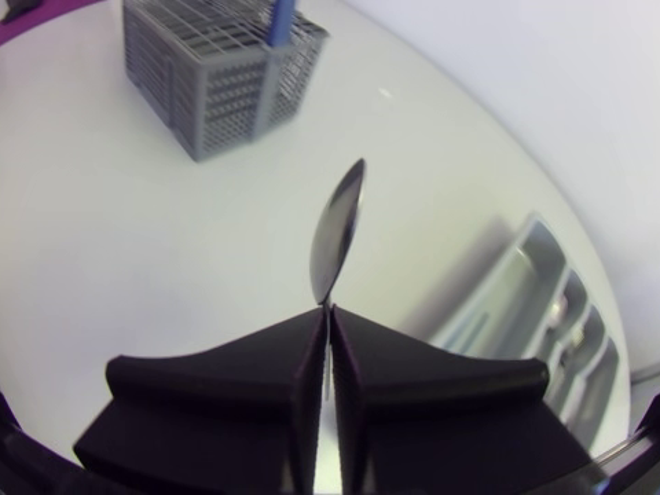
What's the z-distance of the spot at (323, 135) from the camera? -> 35.7 cm from the camera.
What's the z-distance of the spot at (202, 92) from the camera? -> 20.7 cm from the camera.
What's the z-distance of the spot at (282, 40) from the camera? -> 21.3 cm from the camera.
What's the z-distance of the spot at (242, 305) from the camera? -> 23.9 cm from the camera.
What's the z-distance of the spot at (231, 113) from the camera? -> 25.3 cm from the camera.
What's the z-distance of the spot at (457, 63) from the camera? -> 57.5 cm from the camera.
